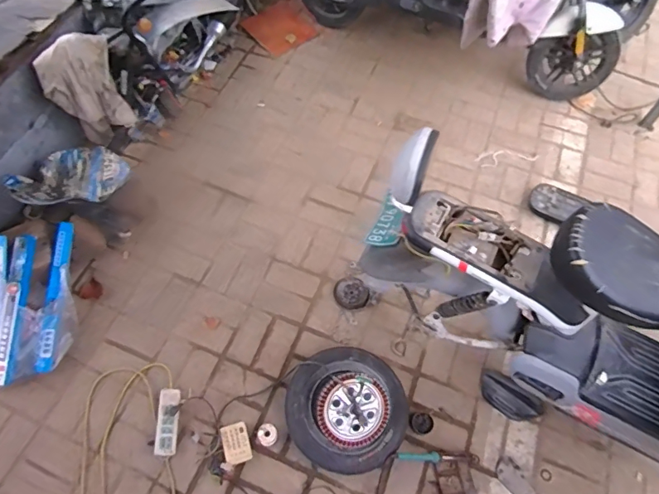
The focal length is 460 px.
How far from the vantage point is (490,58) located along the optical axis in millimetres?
2151

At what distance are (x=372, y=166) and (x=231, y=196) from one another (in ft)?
1.816

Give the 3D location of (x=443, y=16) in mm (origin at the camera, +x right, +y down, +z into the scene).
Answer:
(485, -982, 2007)

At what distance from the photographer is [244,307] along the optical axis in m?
1.538

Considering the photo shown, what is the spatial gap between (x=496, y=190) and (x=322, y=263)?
0.766m

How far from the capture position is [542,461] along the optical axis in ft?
4.393

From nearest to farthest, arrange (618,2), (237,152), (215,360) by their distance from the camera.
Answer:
(215,360)
(237,152)
(618,2)

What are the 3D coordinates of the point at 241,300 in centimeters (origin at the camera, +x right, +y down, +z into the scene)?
(-29.8, 18.1, 155.0)

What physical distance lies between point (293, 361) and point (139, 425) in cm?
48.8

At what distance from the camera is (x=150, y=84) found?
5.699ft

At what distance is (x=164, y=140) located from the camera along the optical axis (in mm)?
1876

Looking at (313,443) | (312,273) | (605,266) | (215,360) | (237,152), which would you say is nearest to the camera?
(605,266)

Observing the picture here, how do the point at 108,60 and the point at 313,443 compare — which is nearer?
the point at 313,443

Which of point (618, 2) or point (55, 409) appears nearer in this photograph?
point (55, 409)

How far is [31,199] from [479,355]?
147.3 centimetres

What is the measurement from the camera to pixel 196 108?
1.943 m

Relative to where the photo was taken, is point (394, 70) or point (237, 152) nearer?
point (237, 152)

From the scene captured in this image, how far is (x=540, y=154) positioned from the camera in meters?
1.883

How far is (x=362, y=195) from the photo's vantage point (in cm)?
177.6

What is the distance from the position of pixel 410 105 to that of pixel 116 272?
1.369 meters

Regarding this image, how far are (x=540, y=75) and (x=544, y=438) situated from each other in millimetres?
1438

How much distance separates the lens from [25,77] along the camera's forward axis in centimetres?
146.3

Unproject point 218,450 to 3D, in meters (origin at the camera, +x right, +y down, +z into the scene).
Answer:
(-0.318, 0.580, 1.303)
